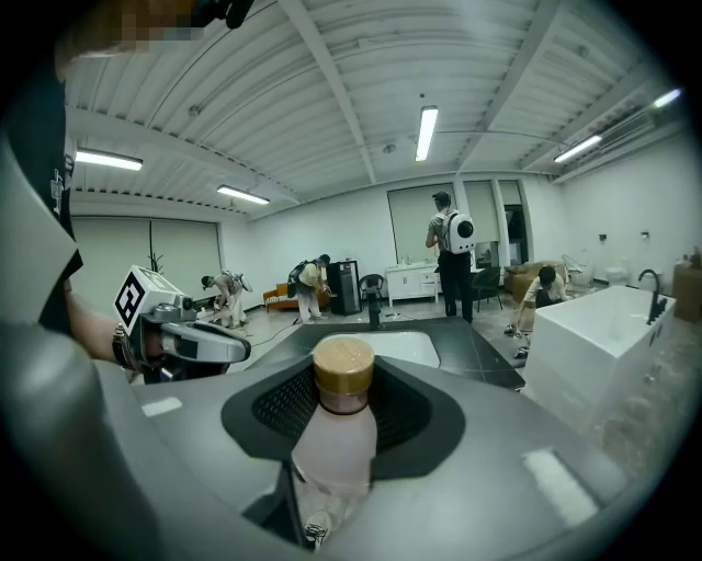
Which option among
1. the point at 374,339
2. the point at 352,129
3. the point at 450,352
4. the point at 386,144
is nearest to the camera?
the point at 450,352

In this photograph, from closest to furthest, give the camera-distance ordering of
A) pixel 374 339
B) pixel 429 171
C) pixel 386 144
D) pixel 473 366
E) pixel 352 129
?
pixel 473 366 → pixel 374 339 → pixel 352 129 → pixel 386 144 → pixel 429 171

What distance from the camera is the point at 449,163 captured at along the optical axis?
2.840 meters

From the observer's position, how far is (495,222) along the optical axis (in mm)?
3025

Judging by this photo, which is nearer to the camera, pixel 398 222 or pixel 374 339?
pixel 374 339

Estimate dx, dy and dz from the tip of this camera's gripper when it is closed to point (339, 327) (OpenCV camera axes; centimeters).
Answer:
(-4.8, 19.5, 69.8)

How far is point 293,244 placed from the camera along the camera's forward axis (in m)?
4.171

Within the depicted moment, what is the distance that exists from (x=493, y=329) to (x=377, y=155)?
3.210m

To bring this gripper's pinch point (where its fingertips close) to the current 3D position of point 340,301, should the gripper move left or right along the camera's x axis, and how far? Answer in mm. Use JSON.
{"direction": "left", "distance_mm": 184}

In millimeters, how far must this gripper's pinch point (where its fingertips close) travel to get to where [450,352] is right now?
505

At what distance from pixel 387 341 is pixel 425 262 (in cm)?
317.3

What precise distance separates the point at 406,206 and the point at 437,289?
1.969 metres

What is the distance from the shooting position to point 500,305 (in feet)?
6.938

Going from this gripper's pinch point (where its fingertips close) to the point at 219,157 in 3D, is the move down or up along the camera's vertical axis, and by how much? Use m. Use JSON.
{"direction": "up", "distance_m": 1.766}

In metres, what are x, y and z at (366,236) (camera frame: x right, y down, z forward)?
(0.376, -0.949, 3.746)

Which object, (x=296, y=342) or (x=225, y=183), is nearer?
(x=296, y=342)

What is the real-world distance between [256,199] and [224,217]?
5.584 feet

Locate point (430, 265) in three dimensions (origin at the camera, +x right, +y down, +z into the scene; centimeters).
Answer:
(154.2, -22.3, 301.8)

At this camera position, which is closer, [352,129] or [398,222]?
[352,129]

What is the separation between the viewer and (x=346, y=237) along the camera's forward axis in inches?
151.60

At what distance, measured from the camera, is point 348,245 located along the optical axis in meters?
3.864

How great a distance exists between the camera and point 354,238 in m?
3.808

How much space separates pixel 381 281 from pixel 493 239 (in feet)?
9.331

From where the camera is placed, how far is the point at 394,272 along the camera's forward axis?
318.0 cm

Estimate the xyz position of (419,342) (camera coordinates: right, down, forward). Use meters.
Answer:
(0.256, 0.243, 0.568)

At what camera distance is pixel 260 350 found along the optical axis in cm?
205.1

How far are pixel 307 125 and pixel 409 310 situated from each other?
3.234 m
